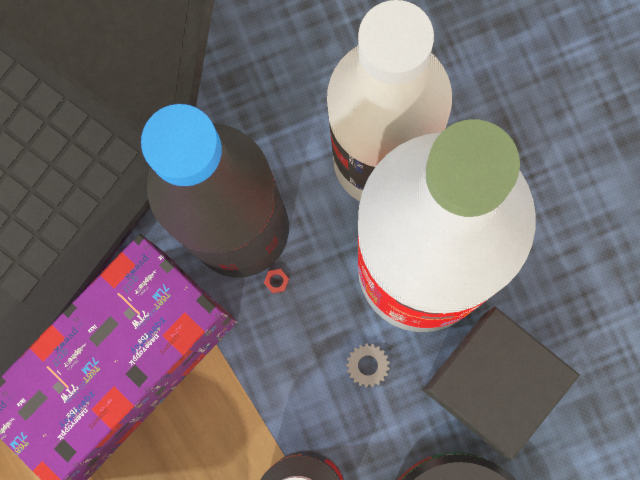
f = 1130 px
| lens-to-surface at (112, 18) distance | 59.2 centimetres |
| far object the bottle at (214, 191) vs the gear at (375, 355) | The gear |
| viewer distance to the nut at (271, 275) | 66.5 centimetres |
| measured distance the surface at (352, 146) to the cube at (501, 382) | 15.8 centimetres |
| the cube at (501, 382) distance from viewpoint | 60.2 centimetres |
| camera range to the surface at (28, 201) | 66.9 centimetres |
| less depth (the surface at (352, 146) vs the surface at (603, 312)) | The surface at (352, 146) |
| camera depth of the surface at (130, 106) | 65.3 centimetres |
